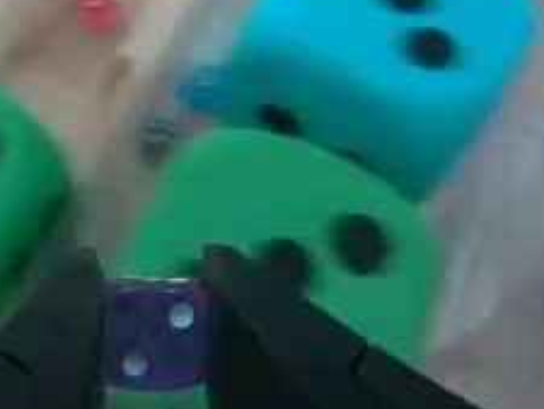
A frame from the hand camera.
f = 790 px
### Compute the depth of the tiny red die at (97, 6) in camera coordinates. Tell me briefly.
32.5 cm from the camera.

### How far does the surface at (184, 381) lie from the point of view of this shot? Tell me briefly.
Close to 10.0 cm.

### Please compute the straight-line distance between the tiny red die at (97, 6) and the tiny purple die at (155, 332). Tell me briefly.
Somewhere around 25.6 cm.

